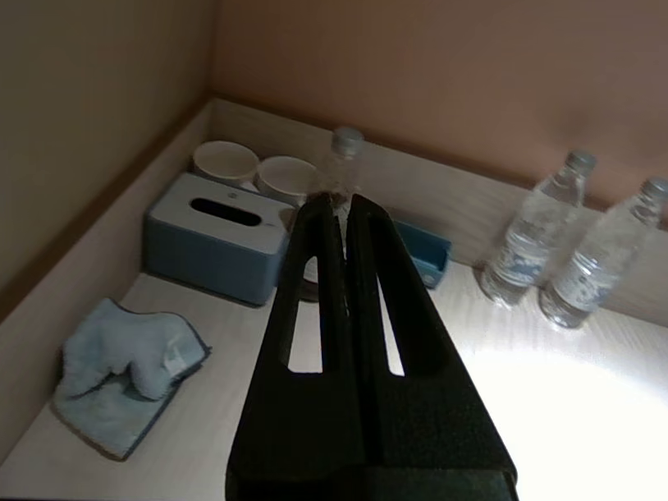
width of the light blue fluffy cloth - 13.5 cm.
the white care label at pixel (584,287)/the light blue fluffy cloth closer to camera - The light blue fluffy cloth.
